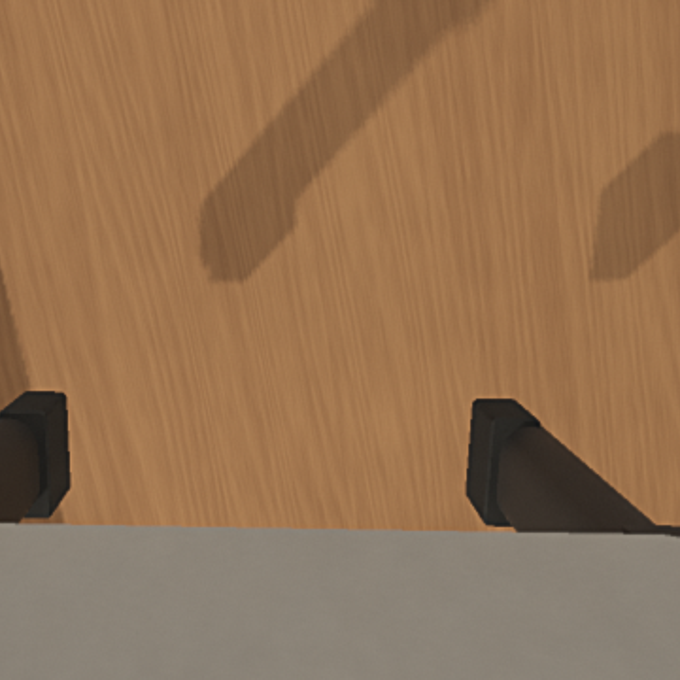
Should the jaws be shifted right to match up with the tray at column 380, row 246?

yep

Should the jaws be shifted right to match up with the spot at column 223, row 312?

nope

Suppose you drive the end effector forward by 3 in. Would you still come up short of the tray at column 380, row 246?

nope

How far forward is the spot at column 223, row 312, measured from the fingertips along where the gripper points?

Roughly 4 cm.

